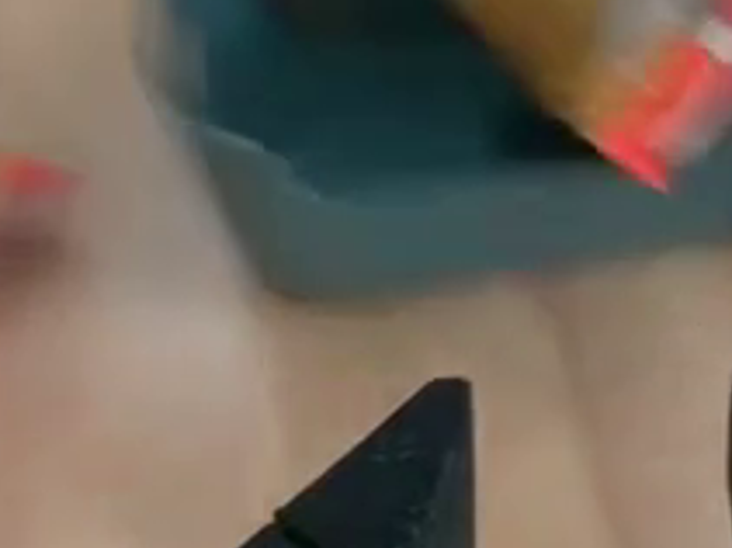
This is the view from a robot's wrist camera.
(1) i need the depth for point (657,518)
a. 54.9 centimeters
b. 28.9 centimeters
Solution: b.
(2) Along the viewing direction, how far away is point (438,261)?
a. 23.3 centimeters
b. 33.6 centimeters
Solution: b.
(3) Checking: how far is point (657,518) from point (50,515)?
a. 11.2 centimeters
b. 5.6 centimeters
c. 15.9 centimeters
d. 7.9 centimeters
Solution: c.
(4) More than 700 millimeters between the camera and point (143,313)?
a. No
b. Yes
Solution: a.
